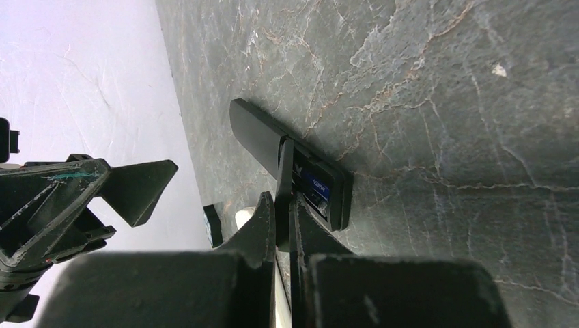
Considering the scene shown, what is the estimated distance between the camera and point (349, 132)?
0.456 ft

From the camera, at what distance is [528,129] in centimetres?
7.5

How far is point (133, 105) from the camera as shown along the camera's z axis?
68.0 cm

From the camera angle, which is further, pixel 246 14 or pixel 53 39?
pixel 53 39

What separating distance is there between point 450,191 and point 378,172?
0.110 feet

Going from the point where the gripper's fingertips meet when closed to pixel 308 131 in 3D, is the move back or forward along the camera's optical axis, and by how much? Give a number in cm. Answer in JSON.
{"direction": "forward", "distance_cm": 2.4}

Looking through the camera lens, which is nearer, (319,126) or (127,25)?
(319,126)

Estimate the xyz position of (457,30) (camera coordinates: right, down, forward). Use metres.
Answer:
(0.049, -0.039, 0.085)

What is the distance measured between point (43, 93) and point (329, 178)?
723 millimetres

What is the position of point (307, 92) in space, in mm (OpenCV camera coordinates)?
(11, -40, 165)

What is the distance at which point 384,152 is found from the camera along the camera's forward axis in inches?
4.81

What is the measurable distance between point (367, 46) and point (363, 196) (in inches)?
2.61

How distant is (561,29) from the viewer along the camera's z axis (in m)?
0.066

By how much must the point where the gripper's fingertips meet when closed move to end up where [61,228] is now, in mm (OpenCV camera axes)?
(-148, 25, 43)

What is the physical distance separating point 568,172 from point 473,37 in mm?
42

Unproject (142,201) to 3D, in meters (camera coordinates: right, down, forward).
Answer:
(-0.141, 0.036, 0.285)

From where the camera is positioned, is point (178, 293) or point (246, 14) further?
point (246, 14)

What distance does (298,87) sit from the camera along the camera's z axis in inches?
6.81

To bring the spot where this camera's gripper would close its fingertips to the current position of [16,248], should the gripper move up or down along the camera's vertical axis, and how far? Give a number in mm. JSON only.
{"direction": "down", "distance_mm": 36}

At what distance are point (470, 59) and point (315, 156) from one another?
88mm

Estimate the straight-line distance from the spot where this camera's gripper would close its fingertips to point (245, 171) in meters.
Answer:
0.159

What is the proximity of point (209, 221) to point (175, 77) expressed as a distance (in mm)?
305

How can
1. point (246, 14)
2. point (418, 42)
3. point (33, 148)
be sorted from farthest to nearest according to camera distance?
point (33, 148) → point (246, 14) → point (418, 42)

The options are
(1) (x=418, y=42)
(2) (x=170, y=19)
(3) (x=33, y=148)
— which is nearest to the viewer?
(1) (x=418, y=42)

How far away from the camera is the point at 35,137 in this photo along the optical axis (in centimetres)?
60.2

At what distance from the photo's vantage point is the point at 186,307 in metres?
0.031

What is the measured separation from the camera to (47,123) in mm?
611
